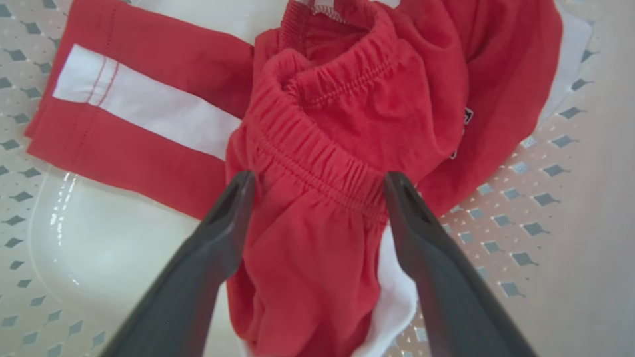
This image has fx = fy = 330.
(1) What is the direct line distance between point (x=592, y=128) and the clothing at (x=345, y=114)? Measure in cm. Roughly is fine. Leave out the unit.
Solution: 9
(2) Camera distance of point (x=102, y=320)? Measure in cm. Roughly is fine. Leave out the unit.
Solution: 17
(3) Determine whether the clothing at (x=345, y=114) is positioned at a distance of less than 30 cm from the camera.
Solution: yep
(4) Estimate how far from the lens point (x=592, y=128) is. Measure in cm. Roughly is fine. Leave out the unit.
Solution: 11
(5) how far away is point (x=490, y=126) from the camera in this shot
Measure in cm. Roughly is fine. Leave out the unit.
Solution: 13
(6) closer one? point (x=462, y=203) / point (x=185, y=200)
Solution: point (x=462, y=203)
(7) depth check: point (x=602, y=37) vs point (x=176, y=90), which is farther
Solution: point (x=176, y=90)
